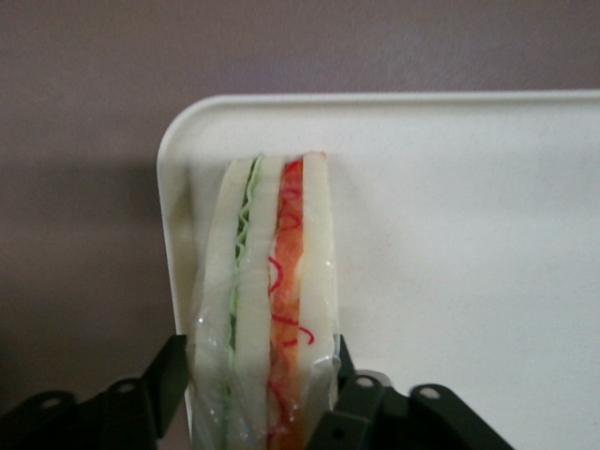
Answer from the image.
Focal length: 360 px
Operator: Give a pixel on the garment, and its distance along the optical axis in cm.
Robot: I don't see any garment in this image.
Operator: Point to the sandwich.
Robot: [270, 300]
